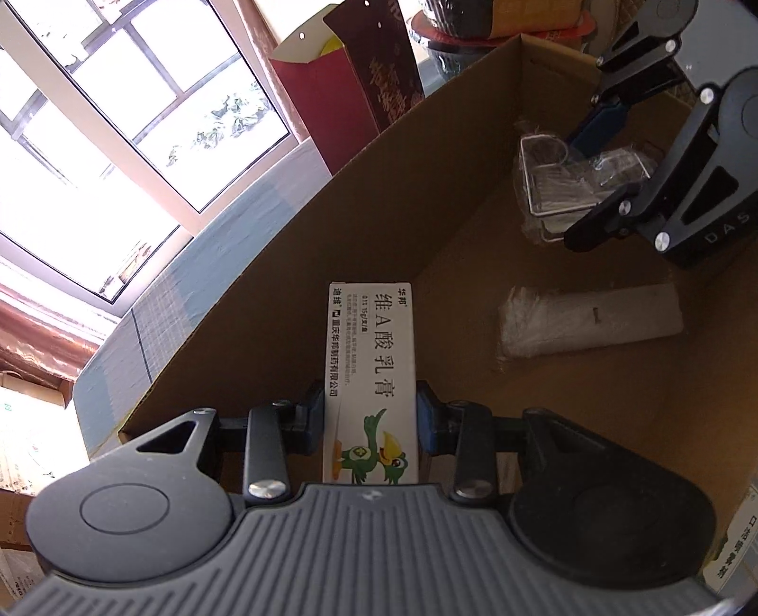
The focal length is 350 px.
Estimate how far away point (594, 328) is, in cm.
19.5
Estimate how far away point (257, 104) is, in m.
1.833
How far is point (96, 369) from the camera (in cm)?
32.7
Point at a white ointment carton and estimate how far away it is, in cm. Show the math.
Pixel: (371, 375)
Opposite edges: (325, 384), (415, 384)
Apparent span = 415 - 325 = 90 px
Actual span ≈ 3.4 cm
Depth = focal length · actual span / apparent span = 350 · 3.4 / 90 = 13.2 cm
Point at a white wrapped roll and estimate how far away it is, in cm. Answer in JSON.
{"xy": [592, 320], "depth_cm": 19.6}
